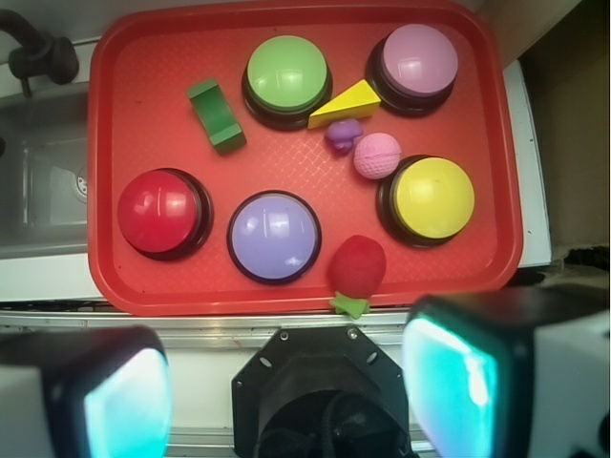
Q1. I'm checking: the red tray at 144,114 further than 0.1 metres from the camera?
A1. Yep

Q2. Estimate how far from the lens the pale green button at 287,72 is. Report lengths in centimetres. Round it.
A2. Looks like 27 centimetres.

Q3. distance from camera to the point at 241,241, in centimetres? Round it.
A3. The point at 241,241 sits about 27 centimetres away.

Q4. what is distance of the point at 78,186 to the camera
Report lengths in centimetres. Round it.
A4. The point at 78,186 sits about 31 centimetres away.

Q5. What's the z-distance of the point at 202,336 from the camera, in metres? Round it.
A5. It's 0.29 metres away.

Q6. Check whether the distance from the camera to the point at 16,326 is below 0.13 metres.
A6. Nope

